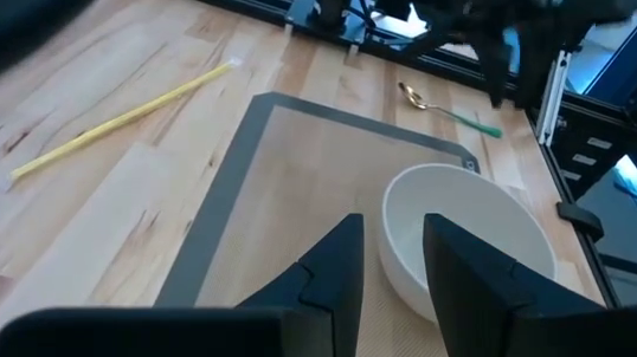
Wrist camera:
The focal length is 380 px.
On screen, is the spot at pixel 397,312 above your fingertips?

no

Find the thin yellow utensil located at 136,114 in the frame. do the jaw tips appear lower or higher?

lower

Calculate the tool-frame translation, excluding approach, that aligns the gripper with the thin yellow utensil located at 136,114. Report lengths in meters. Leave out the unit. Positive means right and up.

-0.245, -0.027

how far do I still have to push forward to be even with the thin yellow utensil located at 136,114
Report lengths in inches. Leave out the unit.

11.5

